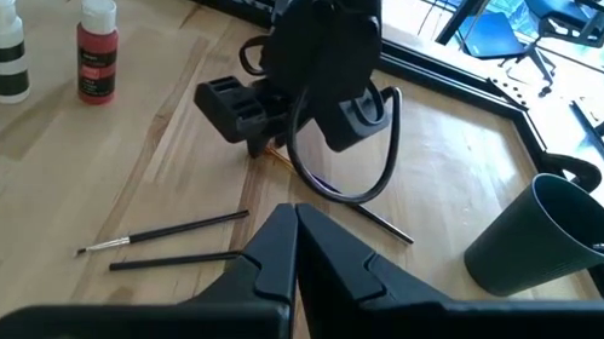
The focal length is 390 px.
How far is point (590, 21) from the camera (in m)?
2.637
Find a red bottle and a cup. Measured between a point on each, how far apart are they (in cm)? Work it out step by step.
Red bottle: pixel (98, 33), depth ≈ 32.7 cm
Cup: pixel (530, 248), depth ≈ 32.3 cm
Gap in the image plane ≈ 40.3 cm
Depth gap = 32.7 - 32.3 = 0.4 cm
Total distance = sqrt(gap in the image plane^2 + depth gap^2) = sqrt(40.3^2 + 0.4^2) = 40.3 cm
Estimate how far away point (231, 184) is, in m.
0.366
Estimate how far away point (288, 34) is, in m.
0.217
